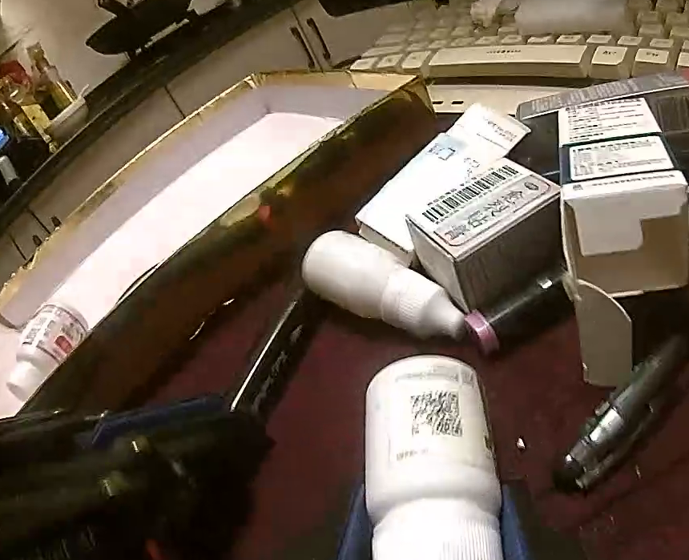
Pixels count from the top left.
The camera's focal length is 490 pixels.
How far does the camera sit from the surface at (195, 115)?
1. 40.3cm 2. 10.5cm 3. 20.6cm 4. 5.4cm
1.

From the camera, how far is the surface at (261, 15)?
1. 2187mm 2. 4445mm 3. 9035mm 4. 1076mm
4.

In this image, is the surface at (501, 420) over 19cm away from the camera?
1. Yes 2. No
2.

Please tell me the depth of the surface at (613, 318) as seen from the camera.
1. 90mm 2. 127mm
1.

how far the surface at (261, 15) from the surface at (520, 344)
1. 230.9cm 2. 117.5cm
2.

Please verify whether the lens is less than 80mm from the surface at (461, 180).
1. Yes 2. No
2.

